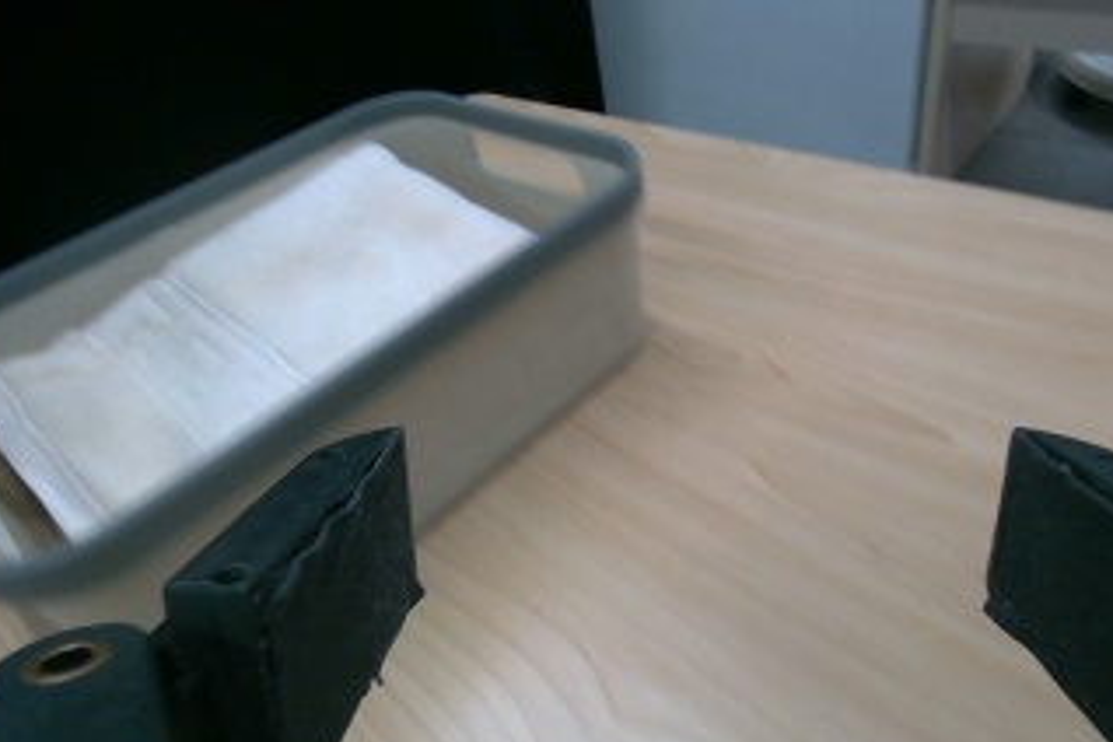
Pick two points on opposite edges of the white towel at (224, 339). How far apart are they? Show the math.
Actual size ≈ 20.7 cm
Opposite edges: (14, 465), (459, 199)
Size in pixels = √((459 - 14)² + (465 - 199)²) = 518 px
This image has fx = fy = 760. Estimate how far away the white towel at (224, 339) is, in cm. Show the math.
Depth = focal length × actual size / size in pixels = 760 × 20.7 / 518 = 30.4 cm
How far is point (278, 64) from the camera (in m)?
1.113
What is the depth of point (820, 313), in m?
0.358
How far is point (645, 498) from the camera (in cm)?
29.2
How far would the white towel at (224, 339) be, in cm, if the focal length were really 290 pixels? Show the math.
Depth = focal length × actual size / size in pixels = 290 × 20.7 / 518 = 11.6 cm
